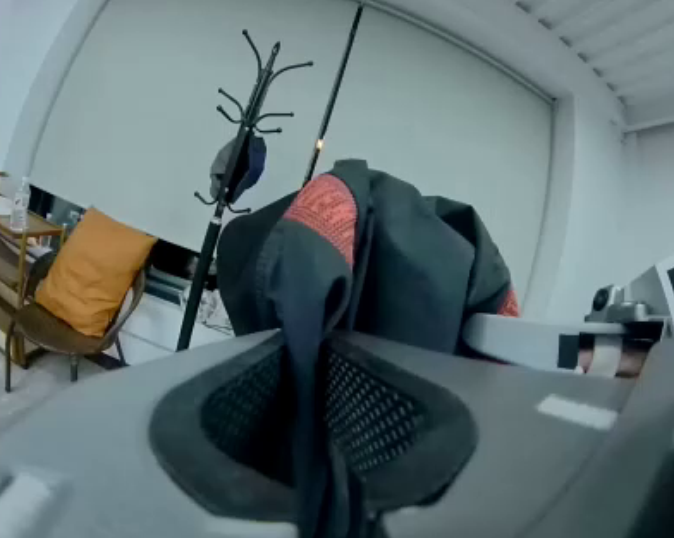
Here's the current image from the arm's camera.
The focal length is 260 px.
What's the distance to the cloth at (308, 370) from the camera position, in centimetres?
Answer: 10.2 cm
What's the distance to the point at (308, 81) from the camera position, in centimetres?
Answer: 118.0 cm
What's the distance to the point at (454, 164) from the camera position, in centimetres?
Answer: 145.1 cm
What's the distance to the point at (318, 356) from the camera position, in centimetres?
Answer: 10.5 cm
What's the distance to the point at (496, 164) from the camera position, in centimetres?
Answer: 152.0 cm
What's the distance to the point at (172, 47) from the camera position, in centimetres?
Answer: 96.4 cm
